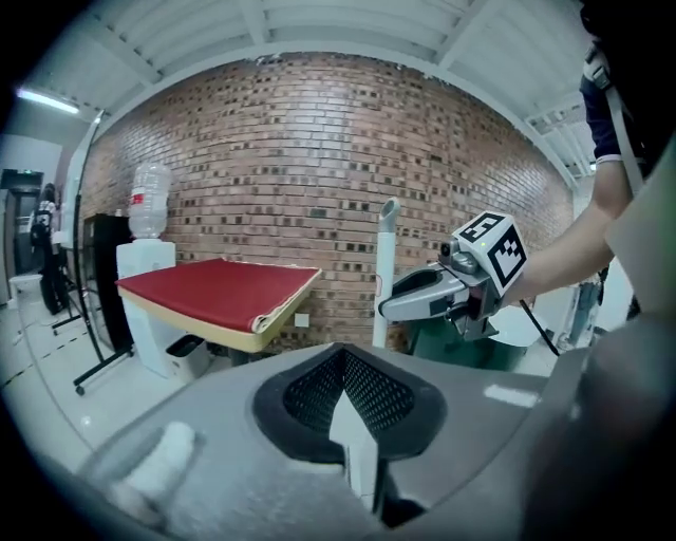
(1) Quick one: depth of the surface at (x=319, y=220)? I need it in mm. Number only.
Solution: 891
(2) What's the distance to the surface at (x=223, y=275) from the camera position? I need it in mm. Number only.
Solution: 516
(3) Say the depth of the surface at (x=244, y=152). I need it in mm. Number only.
Solution: 783
(4) Compute the norm of the vector from the surface at (x=244, y=152) to the surface at (x=198, y=303). I need it in mm. Number only.
Solution: 984
(5) Could you work out the distance between the surface at (x=378, y=152) and the surface at (x=343, y=215)? I need it in mm. Number only.
Solution: 455
(6) For this image, determine the depth of the surface at (x=378, y=152). I need it in mm. Number only.
Solution: 841
